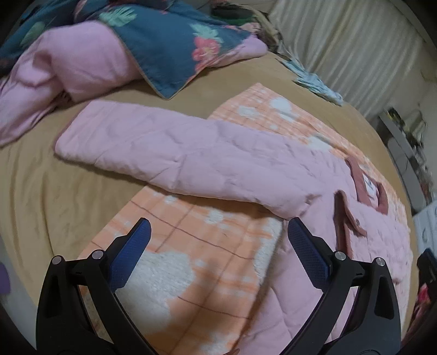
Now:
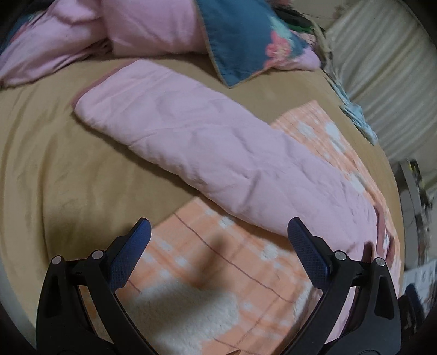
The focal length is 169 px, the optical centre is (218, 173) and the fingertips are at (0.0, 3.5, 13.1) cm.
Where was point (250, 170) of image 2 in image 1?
[179, 156]
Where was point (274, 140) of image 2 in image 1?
[206, 128]
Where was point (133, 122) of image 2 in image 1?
[93, 147]
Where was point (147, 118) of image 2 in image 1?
[101, 142]
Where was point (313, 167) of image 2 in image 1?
[248, 139]
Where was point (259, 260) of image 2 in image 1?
[204, 223]
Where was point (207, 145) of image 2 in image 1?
[142, 147]
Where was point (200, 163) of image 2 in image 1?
[138, 160]
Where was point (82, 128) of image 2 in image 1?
[63, 162]
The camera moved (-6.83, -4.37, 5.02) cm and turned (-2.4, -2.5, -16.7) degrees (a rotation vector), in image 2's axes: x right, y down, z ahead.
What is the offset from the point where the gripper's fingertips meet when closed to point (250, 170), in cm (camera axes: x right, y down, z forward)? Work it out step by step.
Match in image 1: (179, 156)
Lens distortion: small
Corrected for the turn = (179, 156) rotated by (2.4, 2.5, 16.7) degrees = (194, 140)
Parallax in x = 194 − 250 = -56 px
Pixels from centre = 194 − 218 = -24 px
Depth = (focal length × move right − pixels from centre × move ahead) / parallax = (169 × (-6.83) − (-24) × 5.02) / (-56) = (-1154.27 − (-120.48)) / (-56) = -1033.79 / (-56) = 18.5 cm
Right of the camera = (x − centre x) × depth / focal length = (250 − 218) × 18.5 / 169 = 3.5 cm
Down from the camera = (y − centre y) × depth / focal length = (170 − 173) × 18.5 / 169 = -0.3 cm
Offset = (right, down, depth) − fingertips = (3.5, -0.3, 18.5) − (0.0, 3.5, 13.1) = (3.5, -3.8, 5.4) cm
Between the fingers? no
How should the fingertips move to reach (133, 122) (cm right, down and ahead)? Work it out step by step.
Match in image 1: (93, 147)
Lens distortion: too large to triangulate
Depth ≈ 14.7 cm
Right of the camera ≈ -8.5 cm
Down from the camera ≈ -5.2 cm
Offset = (right, down, depth) − fingertips = (-8.5, -5.2, 14.7) − (0.0, 3.5, 13.1) = (-8.5, -8.7, 1.6) cm
Between the fingers? no
